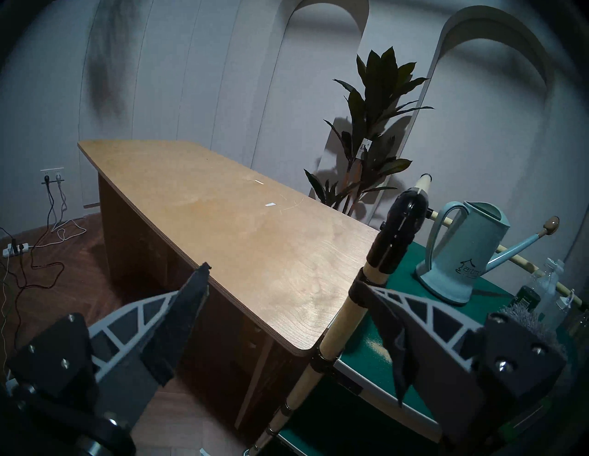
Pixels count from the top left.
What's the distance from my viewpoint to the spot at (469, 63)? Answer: The depth is 1.149 meters.
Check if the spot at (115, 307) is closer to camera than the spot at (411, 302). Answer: no
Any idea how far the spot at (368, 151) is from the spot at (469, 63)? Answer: Close to 0.937 meters.
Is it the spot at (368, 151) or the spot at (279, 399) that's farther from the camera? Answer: The spot at (368, 151) is further away.
